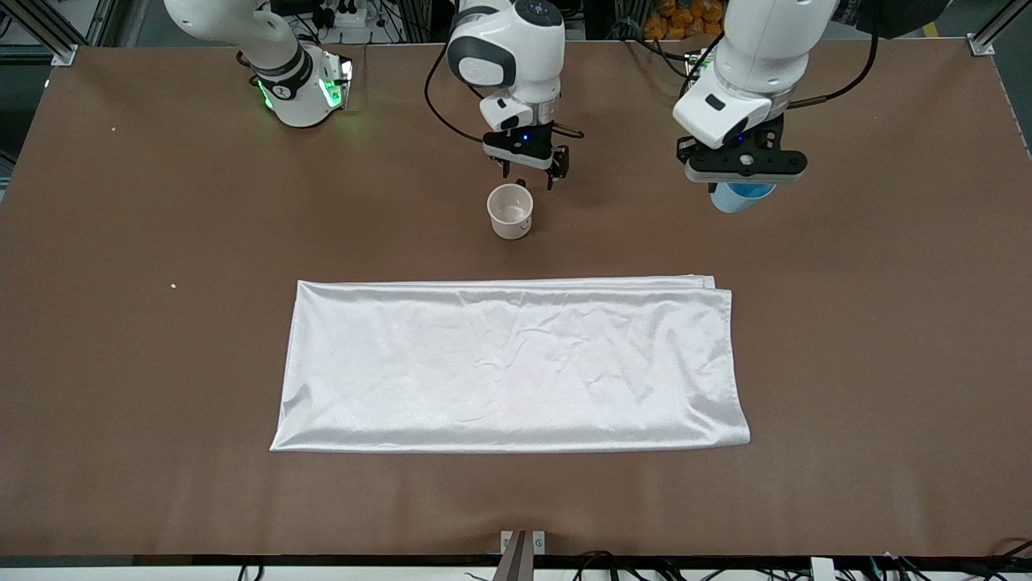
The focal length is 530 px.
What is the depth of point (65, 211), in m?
1.21
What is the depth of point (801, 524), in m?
0.95
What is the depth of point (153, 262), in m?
1.17
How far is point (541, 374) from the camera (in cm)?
105.3
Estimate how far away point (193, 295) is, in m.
1.14
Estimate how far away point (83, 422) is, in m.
1.05
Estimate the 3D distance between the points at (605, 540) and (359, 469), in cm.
47.3
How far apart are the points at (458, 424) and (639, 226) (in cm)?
57.0
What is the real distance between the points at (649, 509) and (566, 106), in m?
0.90
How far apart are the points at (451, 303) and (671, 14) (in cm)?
167.9
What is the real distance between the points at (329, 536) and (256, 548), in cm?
13.0
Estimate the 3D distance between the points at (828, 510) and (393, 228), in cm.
102.0
